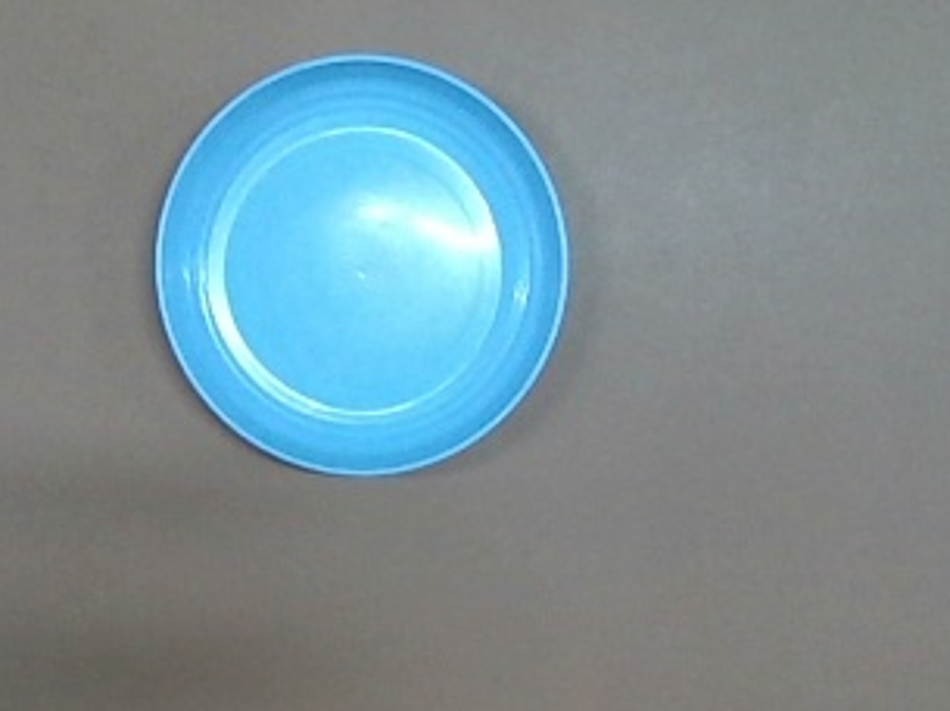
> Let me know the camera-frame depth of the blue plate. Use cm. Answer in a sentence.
I'd say 59.3 centimeters.
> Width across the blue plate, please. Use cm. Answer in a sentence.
I'd say 19.6 centimeters.
